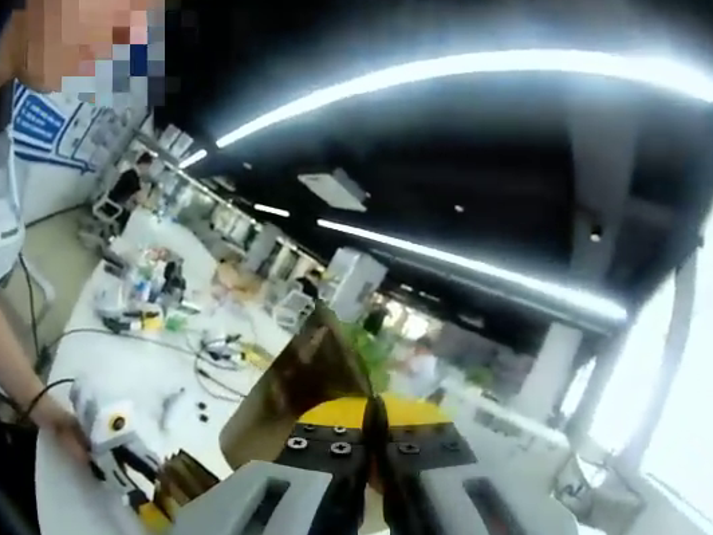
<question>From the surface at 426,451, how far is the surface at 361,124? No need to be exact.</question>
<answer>about 10 ft</answer>
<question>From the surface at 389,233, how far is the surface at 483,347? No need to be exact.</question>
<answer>about 9 ft</answer>
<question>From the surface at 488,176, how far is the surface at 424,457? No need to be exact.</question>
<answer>about 10 ft</answer>
